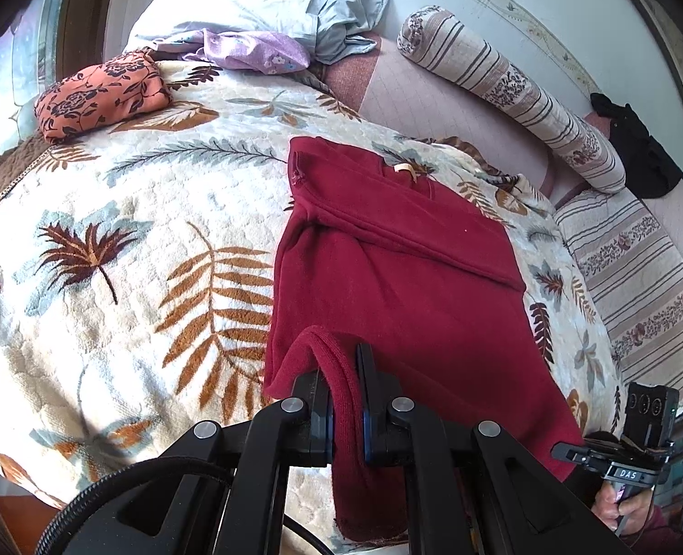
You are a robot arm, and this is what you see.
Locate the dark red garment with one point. (393,269)
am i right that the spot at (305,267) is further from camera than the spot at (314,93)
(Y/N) N
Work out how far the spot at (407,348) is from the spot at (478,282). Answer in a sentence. A straight line from the spot at (407,348) to the spot at (478,282) would be 16.8 centimetres long.
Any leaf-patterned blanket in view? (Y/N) Y
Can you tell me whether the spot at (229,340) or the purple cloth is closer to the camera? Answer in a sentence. Looking at the spot at (229,340) and the purple cloth, what sits nearer the lens is the spot at (229,340).
